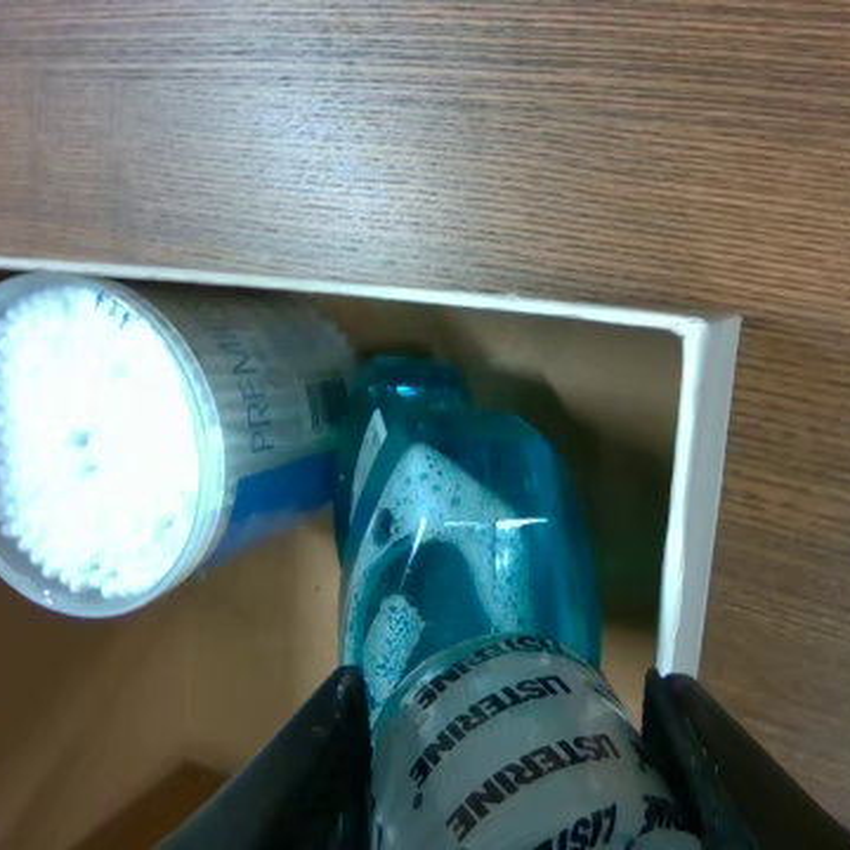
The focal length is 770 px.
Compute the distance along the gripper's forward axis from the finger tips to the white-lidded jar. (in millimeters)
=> 82 mm
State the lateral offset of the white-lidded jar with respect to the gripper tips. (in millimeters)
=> 87 mm left
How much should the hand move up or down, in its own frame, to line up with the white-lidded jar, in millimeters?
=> 6 mm up
